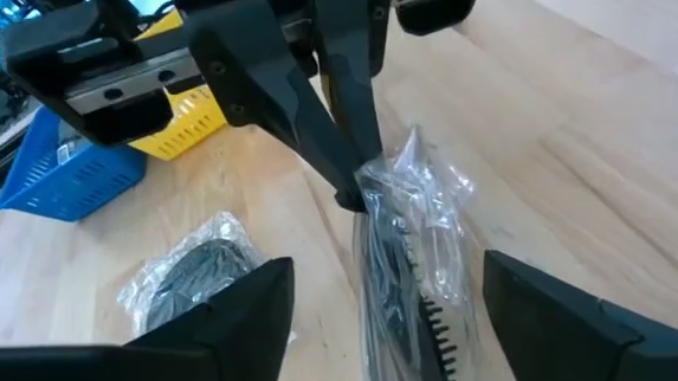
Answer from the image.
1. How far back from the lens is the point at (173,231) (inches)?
11.6in
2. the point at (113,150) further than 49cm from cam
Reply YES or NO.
NO
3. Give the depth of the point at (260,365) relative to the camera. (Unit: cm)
7.8cm
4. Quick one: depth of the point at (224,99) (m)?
0.147m
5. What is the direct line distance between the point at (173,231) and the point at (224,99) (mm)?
182mm
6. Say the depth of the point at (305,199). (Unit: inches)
9.7in
